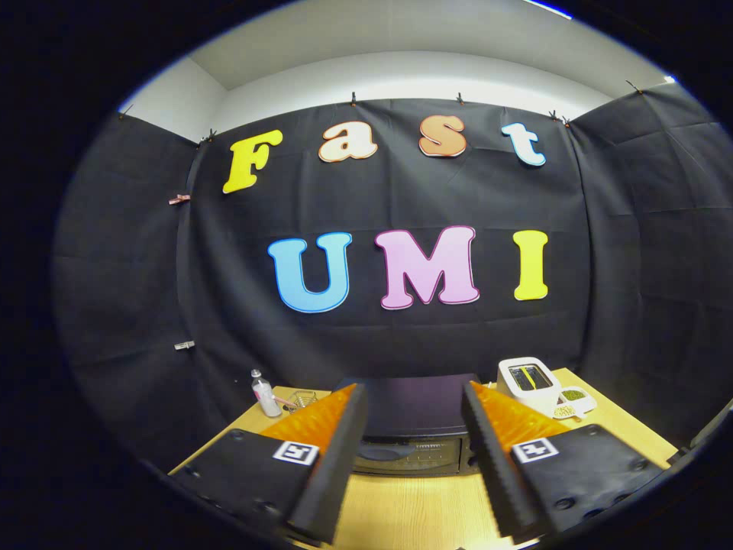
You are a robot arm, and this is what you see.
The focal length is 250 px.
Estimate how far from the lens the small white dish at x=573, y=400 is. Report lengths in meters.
Approximately 0.412 meters
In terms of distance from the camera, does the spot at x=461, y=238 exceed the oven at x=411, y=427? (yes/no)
Yes
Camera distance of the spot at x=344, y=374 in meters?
Approximately 0.884 meters
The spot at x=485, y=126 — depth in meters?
Approximately 0.818 meters
